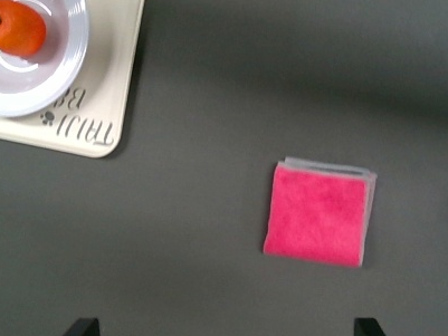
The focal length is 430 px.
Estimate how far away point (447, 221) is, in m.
0.532
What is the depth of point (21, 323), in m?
0.598
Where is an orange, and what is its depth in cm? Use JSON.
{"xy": [13, 28], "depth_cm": 52.4}
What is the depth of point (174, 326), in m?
0.575
